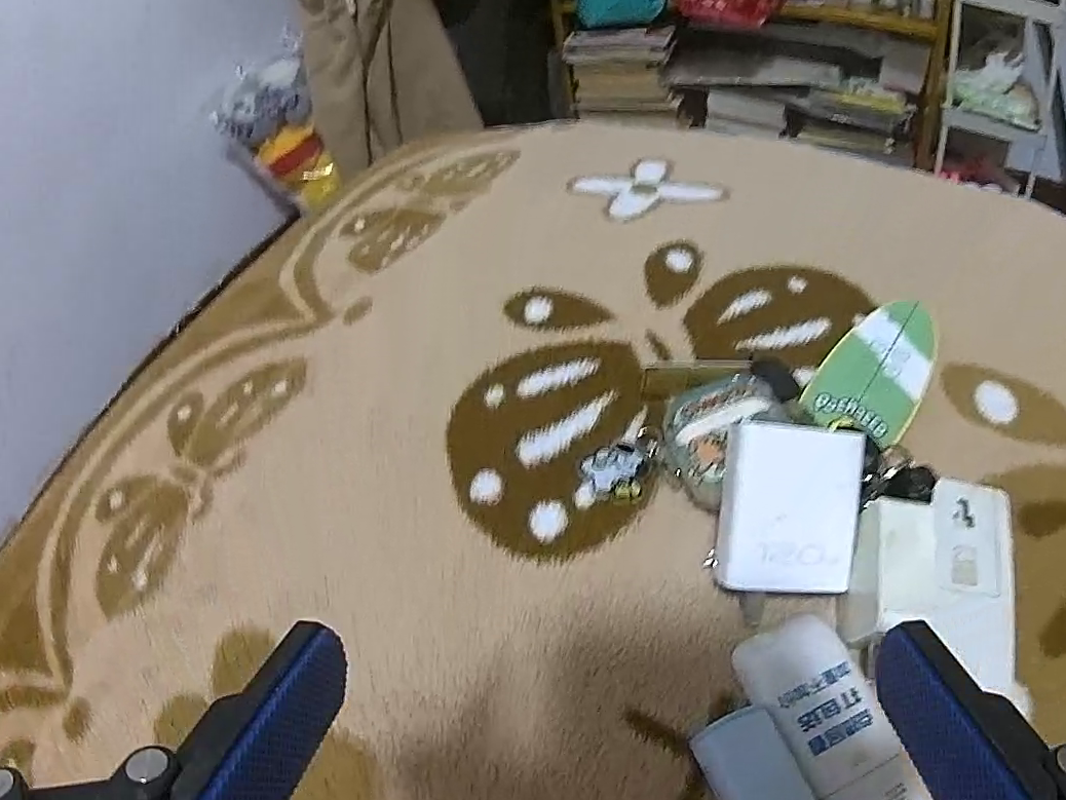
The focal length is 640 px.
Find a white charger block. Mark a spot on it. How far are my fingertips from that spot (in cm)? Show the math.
Where the fingertips would meet: at (609, 610), depth ≈ 13.1 cm
White charger block: at (791, 509), depth ≈ 23.0 cm
Forward = object depth - fingertip depth = 23.0 - 13.1 = 9.9 cm
Right of the fingertips ≈ 6.8 cm
Down from the fingertips ≈ -1.0 cm
Distance = √(forward² + right² + down²) = √(9.9² + 6.8² + (-1.0)²) = 12.1 cm
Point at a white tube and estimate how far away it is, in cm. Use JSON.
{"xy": [855, 771], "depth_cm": 18.6}
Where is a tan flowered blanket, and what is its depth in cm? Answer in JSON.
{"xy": [375, 597], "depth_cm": 25.7}
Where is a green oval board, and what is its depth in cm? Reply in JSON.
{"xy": [872, 369], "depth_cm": 30.3}
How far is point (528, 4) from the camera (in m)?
1.017
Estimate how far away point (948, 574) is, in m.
0.230
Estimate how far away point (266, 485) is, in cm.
30.1
